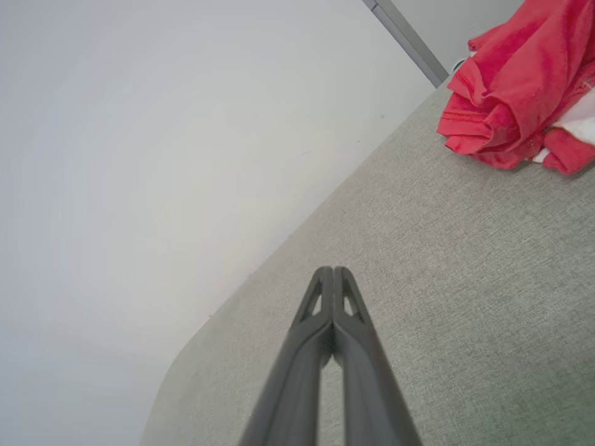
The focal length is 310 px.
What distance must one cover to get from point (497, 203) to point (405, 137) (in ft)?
0.56

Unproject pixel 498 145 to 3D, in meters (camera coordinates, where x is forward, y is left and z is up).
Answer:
(0.173, -0.122, 0.047)

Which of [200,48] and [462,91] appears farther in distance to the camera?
[200,48]

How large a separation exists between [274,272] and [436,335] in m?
0.28

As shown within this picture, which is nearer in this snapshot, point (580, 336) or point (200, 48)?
point (580, 336)

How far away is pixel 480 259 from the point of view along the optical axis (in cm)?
17.7

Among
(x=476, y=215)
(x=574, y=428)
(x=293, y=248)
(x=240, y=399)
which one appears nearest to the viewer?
(x=574, y=428)

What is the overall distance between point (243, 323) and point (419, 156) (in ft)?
1.00

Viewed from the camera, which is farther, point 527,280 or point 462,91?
point 462,91

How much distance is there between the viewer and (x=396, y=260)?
0.765ft

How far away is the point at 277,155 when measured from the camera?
1.977 ft

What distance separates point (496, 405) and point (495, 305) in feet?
0.16

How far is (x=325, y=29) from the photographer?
51.0 centimetres

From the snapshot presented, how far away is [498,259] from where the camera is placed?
0.550 ft

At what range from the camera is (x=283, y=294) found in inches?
14.14

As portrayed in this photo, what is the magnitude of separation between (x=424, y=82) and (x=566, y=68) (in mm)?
458

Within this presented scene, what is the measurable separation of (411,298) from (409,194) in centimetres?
10.2

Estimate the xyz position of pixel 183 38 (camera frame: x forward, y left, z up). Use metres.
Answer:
(0.511, 0.185, 0.301)

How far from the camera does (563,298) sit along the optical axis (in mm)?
132

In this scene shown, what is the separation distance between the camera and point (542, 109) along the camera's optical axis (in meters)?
0.15

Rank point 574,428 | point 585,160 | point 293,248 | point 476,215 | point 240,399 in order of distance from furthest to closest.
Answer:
point 293,248 > point 240,399 > point 476,215 > point 585,160 > point 574,428

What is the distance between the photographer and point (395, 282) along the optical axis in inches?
8.79

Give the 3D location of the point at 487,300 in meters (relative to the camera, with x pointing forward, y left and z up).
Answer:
(0.161, -0.107, -0.044)
